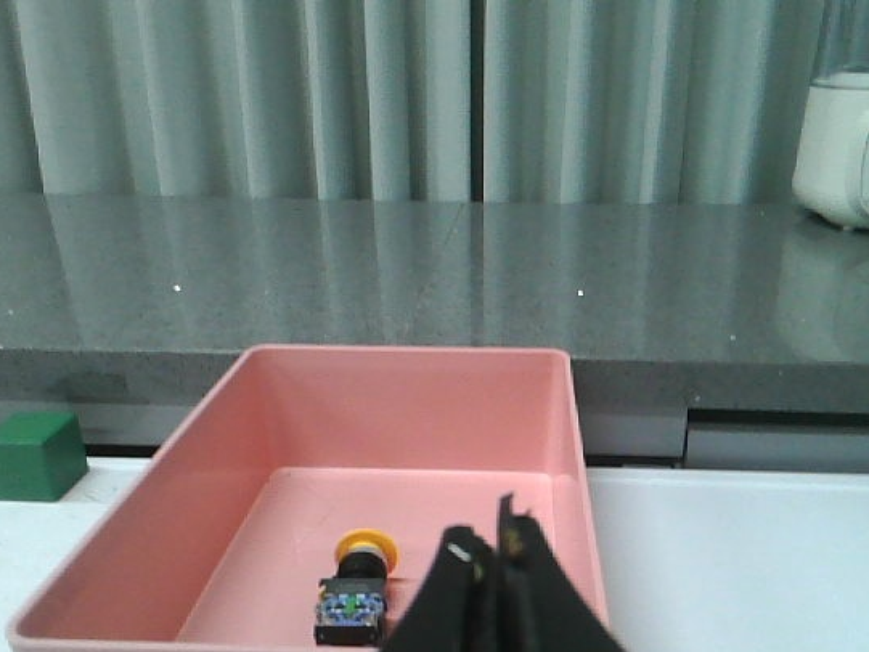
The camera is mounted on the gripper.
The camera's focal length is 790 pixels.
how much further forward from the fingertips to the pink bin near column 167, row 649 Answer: 14.8 centimeters
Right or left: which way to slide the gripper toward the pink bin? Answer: left
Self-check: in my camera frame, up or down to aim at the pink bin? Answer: down
